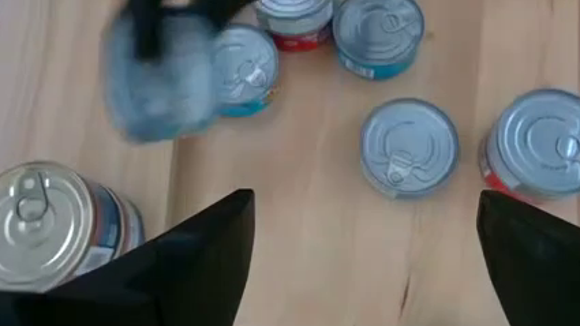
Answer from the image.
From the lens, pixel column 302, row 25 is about 15.7 inches away.
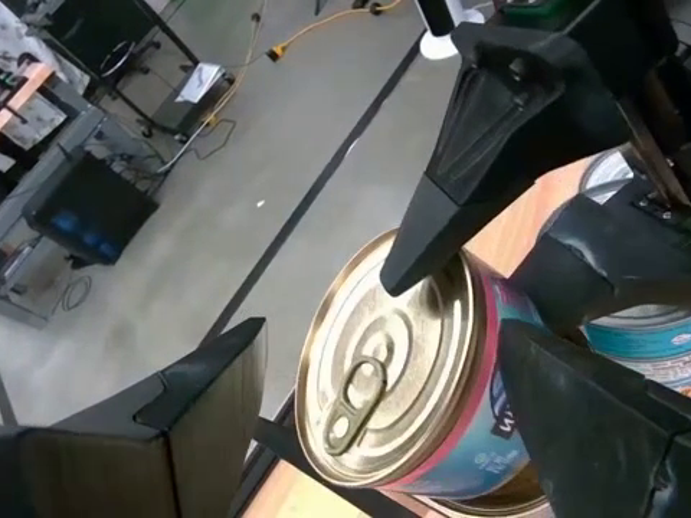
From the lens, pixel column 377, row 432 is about 5.3 inches away.
